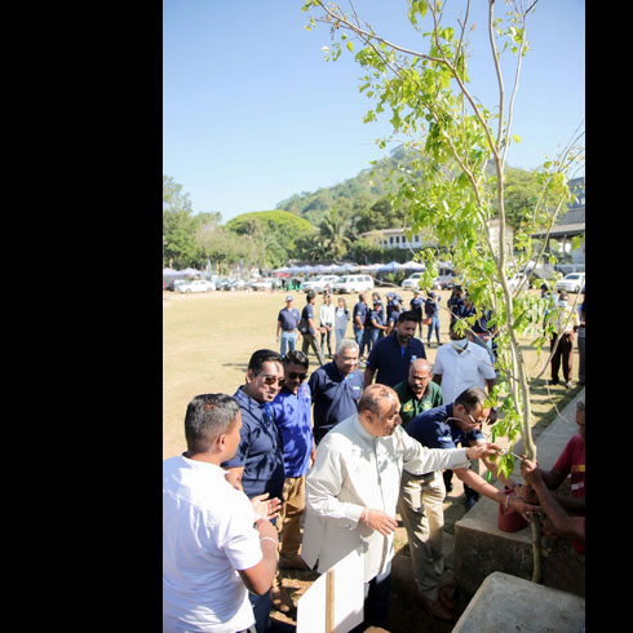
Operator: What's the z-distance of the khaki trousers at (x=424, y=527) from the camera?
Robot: Looks like 443 centimetres.
